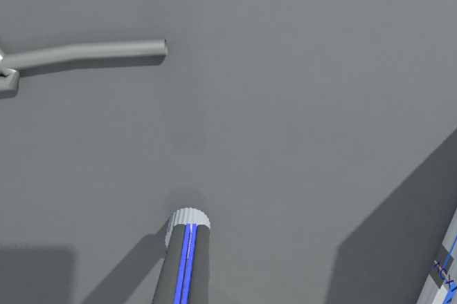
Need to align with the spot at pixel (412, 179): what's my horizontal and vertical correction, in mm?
94 millimeters to the right, 9 millimeters up.

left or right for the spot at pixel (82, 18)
Left.

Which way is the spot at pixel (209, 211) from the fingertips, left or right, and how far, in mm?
6 millimeters to the right.

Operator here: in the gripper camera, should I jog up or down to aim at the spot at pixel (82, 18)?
Up.

